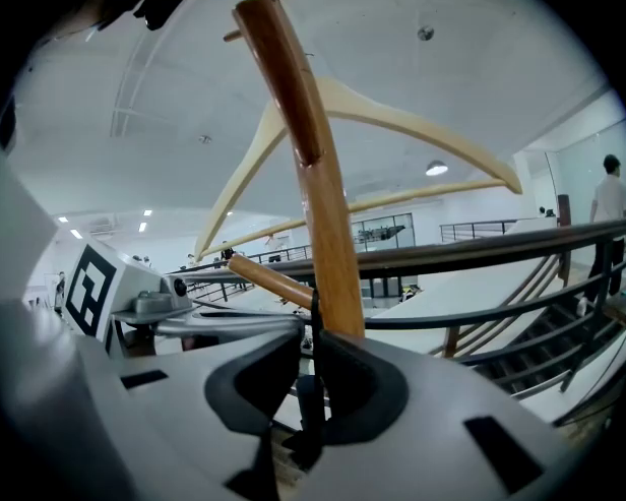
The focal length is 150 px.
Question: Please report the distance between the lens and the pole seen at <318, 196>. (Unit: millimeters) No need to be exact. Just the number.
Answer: 104

